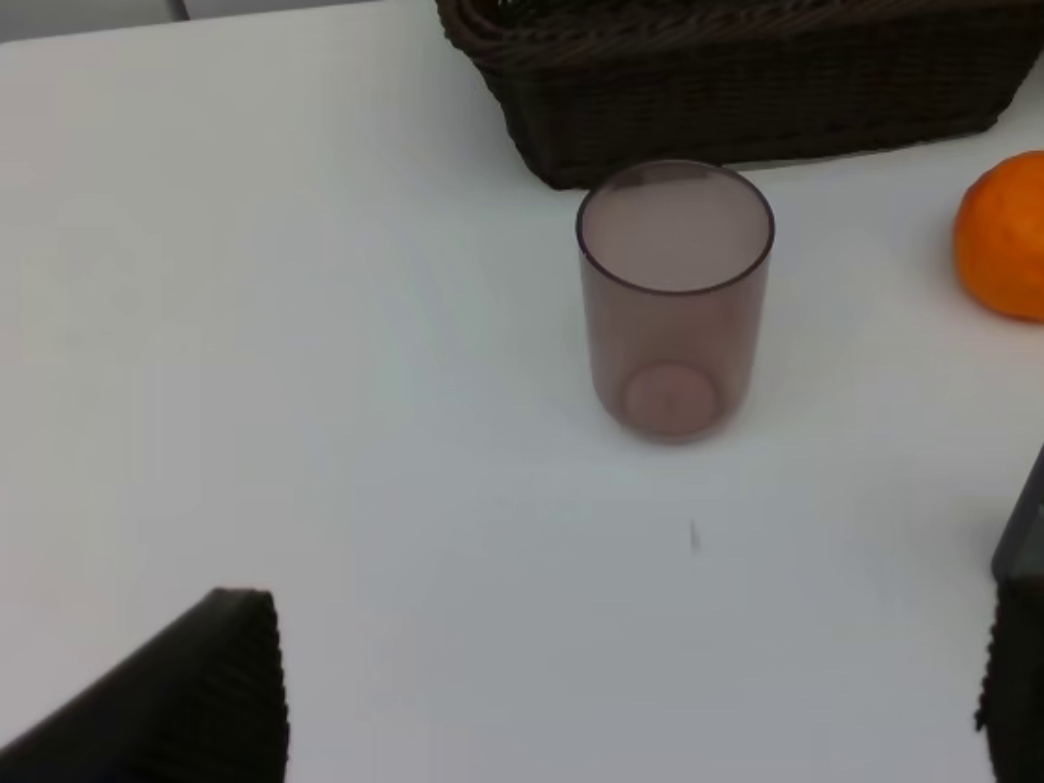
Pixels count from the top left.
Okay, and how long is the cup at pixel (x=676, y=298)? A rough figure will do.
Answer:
11 centimetres
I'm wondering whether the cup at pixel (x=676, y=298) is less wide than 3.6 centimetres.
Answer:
no
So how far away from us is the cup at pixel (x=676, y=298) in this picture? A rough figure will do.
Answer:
38 centimetres
